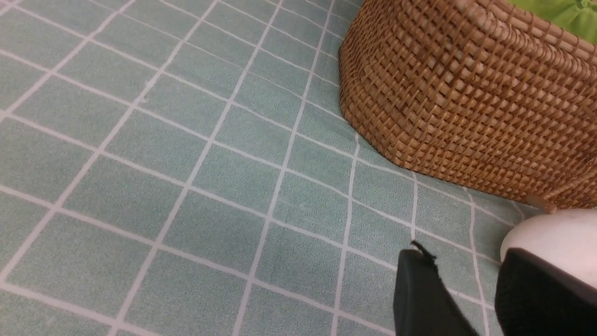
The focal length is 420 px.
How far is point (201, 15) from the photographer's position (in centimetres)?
34.4

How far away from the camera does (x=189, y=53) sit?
1.006 ft

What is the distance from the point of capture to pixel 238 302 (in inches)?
7.90

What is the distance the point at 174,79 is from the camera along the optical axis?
0.282 m

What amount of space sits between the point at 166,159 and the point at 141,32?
0.118 m

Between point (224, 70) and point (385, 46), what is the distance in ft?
0.383

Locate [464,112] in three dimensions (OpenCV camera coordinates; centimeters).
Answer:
(10.7, -4.0, 27.8)

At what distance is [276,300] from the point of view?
20.9 cm

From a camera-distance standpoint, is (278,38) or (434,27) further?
(278,38)

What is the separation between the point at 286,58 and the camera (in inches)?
13.90

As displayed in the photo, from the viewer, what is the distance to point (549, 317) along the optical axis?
0.312 feet

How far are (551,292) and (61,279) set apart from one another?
17.7cm

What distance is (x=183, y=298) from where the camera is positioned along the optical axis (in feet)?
0.630

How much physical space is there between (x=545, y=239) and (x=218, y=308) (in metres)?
0.215

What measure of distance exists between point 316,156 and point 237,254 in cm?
10.0

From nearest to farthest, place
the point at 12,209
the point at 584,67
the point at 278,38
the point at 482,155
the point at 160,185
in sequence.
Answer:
the point at 12,209 < the point at 160,185 < the point at 584,67 < the point at 482,155 < the point at 278,38

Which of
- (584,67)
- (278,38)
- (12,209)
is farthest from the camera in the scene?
(278,38)

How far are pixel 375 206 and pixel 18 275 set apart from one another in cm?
19.7

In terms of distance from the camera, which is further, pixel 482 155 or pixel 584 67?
pixel 482 155

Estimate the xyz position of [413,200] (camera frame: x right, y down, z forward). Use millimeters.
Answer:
(79, 20, 298)

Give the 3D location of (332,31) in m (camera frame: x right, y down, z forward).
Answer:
(0.031, -0.139, 0.415)

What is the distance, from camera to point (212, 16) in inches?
13.76

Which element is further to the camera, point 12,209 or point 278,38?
point 278,38
